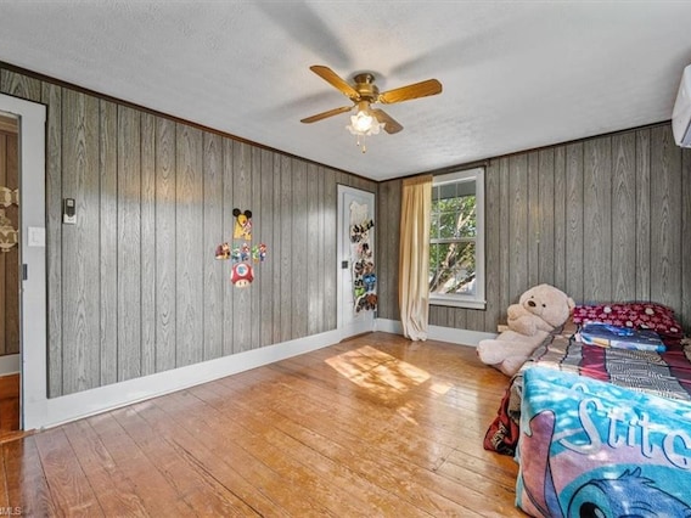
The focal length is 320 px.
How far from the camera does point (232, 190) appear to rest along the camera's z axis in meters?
3.28

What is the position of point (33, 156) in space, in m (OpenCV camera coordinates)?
(-2.09, -0.69, 2.22)

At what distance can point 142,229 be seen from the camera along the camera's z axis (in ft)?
8.87

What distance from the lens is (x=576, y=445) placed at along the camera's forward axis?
1.24m

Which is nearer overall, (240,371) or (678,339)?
(678,339)

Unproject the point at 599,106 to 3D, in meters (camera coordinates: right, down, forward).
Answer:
(2.09, -1.26, 2.51)

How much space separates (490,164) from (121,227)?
3.94 metres

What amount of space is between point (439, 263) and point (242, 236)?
8.78 ft

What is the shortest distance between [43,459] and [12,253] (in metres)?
2.52

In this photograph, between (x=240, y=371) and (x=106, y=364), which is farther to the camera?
(x=240, y=371)

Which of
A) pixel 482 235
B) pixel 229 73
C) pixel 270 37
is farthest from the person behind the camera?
pixel 482 235

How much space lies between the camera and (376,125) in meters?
2.13

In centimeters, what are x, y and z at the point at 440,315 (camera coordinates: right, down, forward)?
(135, 79, 439)

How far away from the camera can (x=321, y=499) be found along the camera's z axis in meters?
1.53

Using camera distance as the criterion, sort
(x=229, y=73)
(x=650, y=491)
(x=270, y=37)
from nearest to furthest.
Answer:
(x=650, y=491) < (x=270, y=37) < (x=229, y=73)

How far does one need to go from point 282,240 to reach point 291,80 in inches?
73.9

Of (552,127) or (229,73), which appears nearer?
(229,73)

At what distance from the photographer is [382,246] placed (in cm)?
508

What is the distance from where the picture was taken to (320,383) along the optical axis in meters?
2.94

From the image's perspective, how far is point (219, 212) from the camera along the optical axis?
3.18m

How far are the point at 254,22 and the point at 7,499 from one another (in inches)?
104

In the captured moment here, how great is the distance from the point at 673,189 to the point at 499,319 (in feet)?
6.78

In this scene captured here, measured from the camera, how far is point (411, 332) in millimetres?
4466
